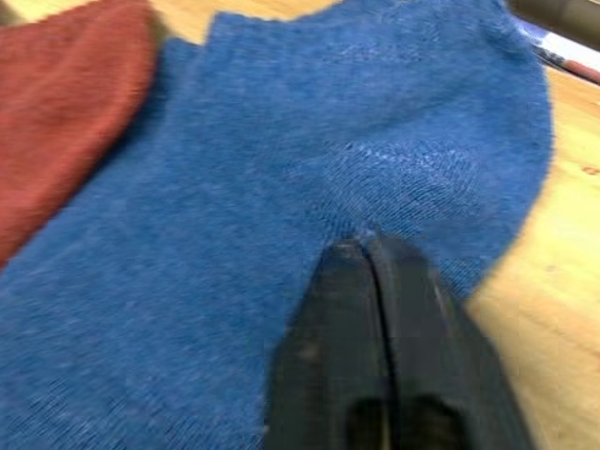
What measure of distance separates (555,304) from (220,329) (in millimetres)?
71

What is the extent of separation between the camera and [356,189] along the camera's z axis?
10.3 cm

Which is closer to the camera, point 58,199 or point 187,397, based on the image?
point 187,397

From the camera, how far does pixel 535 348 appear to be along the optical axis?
9.8cm

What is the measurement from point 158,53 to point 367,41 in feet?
0.21

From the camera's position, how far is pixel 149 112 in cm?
13.3

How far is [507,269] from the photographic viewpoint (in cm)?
10.4

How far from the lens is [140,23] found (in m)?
0.14

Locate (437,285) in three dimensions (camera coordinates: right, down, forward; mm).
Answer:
(22, 10, 77)

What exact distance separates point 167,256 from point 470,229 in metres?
0.07

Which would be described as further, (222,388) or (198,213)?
(198,213)

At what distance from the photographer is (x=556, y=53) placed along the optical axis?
80.4 cm

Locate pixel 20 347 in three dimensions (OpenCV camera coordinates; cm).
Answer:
(-5.3, 2.3, 9.3)

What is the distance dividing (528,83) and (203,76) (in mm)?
82

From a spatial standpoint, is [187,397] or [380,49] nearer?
[187,397]

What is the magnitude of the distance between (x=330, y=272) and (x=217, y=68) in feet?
0.23

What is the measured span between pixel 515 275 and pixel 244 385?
0.06m

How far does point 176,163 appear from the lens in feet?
0.39

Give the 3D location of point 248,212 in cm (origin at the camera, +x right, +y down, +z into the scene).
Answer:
(-1.2, -0.3, 10.8)

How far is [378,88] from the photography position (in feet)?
0.37

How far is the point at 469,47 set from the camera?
0.370ft
